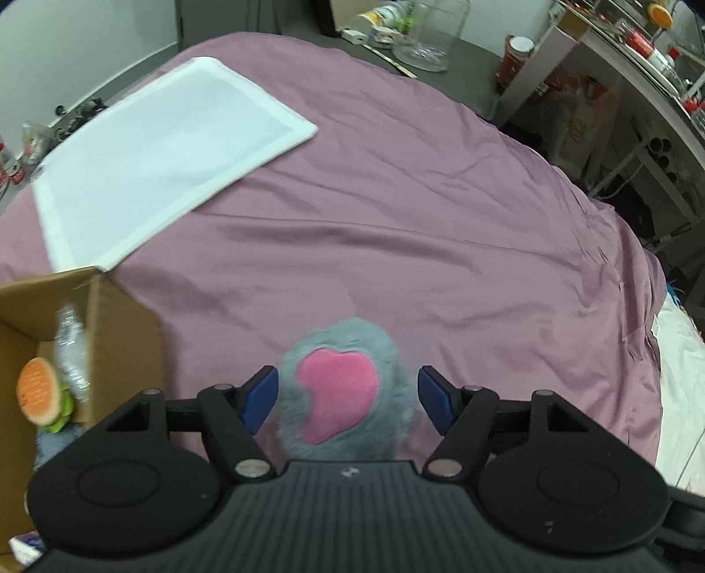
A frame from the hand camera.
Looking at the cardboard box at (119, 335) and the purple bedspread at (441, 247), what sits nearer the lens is the cardboard box.
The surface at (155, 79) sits 331 mm from the camera.
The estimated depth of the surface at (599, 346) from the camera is 285 mm.
